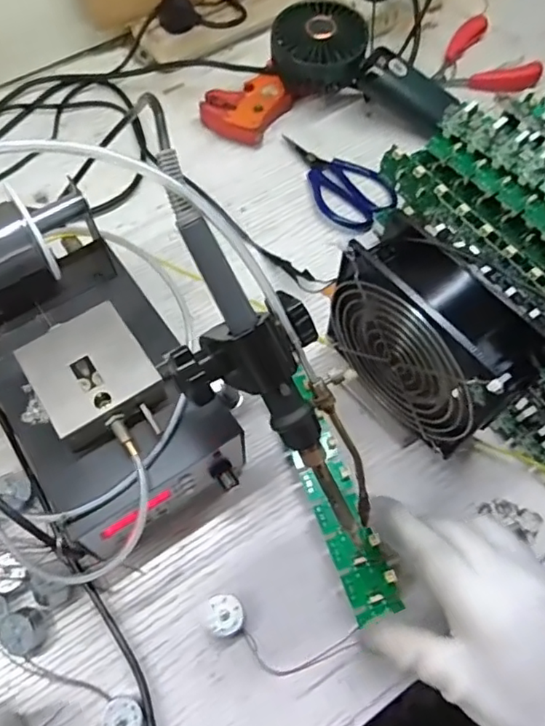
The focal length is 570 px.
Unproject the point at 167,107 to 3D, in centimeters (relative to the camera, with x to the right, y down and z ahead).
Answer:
(-10.5, -25.4, 55.3)

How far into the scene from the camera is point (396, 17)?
1.953 ft

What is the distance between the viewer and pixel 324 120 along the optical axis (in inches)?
21.66

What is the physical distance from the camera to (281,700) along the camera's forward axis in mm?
333

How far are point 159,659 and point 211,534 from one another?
0.078 m

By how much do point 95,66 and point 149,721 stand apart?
59.2 centimetres

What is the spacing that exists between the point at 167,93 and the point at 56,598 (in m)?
0.478

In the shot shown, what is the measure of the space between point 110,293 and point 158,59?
0.318 meters

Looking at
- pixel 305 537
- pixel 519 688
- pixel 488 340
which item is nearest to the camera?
pixel 519 688

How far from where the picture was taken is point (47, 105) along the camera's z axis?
0.552 meters

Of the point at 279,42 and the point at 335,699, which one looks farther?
the point at 279,42

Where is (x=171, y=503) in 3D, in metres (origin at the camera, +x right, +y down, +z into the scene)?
(-0.063, 0.086, 0.348)

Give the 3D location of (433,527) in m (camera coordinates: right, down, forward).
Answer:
(0.090, 0.092, 0.332)

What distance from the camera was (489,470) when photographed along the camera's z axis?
1.307 feet

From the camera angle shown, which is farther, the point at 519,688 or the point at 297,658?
the point at 297,658

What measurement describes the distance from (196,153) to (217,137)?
0.086ft

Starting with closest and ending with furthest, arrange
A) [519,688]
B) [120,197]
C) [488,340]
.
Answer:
1. [519,688]
2. [488,340]
3. [120,197]

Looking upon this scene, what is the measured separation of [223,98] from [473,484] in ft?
1.325

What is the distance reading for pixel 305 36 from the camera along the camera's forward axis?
518mm

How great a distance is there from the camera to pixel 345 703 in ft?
1.094

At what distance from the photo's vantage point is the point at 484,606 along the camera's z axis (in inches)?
11.53

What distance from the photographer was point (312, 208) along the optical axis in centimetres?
49.5
